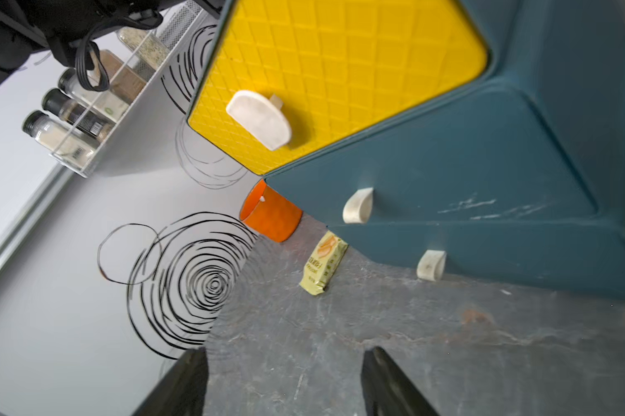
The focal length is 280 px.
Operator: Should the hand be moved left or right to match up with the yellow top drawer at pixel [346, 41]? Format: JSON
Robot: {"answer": "right"}
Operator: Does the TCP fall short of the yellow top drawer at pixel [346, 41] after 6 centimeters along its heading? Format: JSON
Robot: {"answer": false}
